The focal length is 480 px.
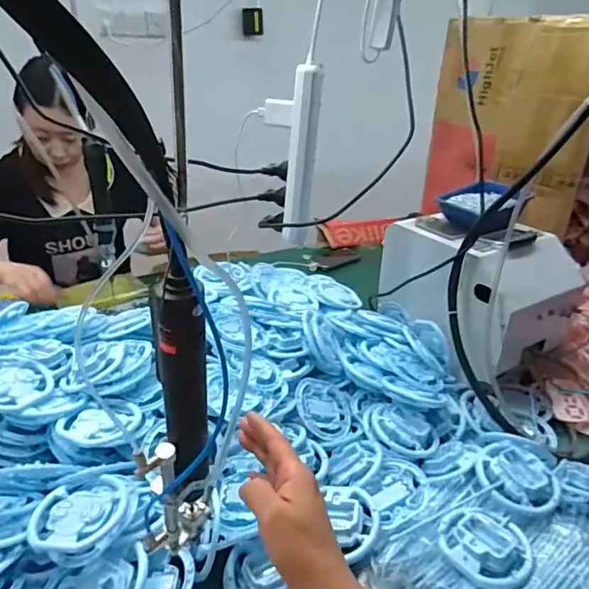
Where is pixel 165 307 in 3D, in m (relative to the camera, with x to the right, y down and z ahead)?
(-0.090, 0.009, 0.337)

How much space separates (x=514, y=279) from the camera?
0.790 m

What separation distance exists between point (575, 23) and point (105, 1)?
1.657m

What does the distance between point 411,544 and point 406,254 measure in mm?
499

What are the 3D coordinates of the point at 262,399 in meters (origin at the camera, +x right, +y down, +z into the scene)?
(-0.047, 0.151, 0.696)

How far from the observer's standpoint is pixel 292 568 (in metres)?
0.342

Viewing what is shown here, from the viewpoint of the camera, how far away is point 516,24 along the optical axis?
1.124m

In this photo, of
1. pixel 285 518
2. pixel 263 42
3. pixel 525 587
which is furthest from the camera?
pixel 263 42

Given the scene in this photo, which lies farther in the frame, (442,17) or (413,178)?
(413,178)

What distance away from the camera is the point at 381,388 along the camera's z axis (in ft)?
2.558

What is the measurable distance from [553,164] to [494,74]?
294mm

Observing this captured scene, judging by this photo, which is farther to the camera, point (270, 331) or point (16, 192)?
point (16, 192)

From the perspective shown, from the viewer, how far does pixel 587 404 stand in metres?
0.853

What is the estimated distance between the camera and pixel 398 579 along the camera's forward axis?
561mm

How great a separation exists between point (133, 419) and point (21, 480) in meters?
0.149

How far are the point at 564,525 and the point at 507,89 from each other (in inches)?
38.50

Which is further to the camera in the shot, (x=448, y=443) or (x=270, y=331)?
(x=270, y=331)

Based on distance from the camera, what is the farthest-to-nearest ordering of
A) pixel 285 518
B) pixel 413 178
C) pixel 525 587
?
1. pixel 413 178
2. pixel 525 587
3. pixel 285 518

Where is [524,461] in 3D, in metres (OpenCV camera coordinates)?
(0.309, 0.225, 0.647)

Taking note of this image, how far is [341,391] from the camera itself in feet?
2.656

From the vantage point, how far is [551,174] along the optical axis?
3.565ft

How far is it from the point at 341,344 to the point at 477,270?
264 millimetres

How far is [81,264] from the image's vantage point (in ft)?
4.191
